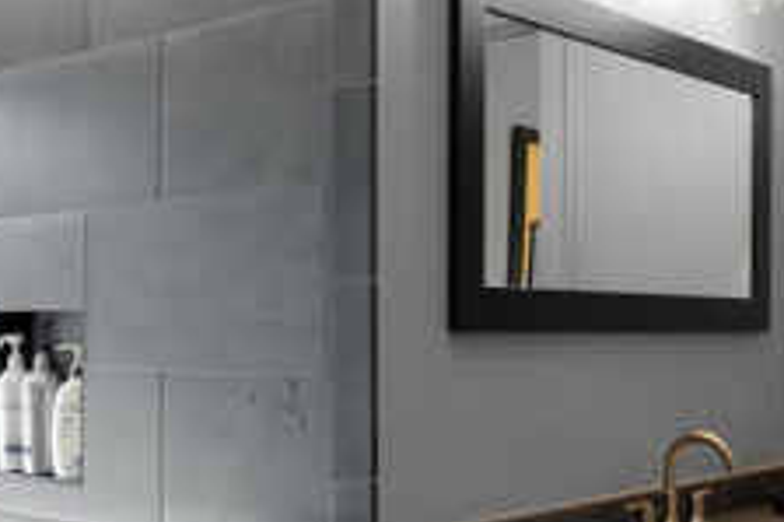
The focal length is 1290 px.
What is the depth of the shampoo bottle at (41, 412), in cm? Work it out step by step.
Opposite edges: (42, 349), (34, 476)
Real size ≈ 23.5 cm
Apparent size = sqrt((42 - 34)^2 + (476 - 349)^2) = 127 px
Distance from the camera = focal length * real size / apparent size = 1290 * 23.5 / 127 = 238.7 cm
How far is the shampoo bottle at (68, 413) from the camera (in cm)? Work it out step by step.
Opposite edges: (67, 345), (67, 480)
Real size ≈ 24.2 cm
Apparent size = 480 - 345 = 135 px
Distance from the camera = focal length * real size / apparent size = 1290 * 24.2 / 135 = 231.2 cm
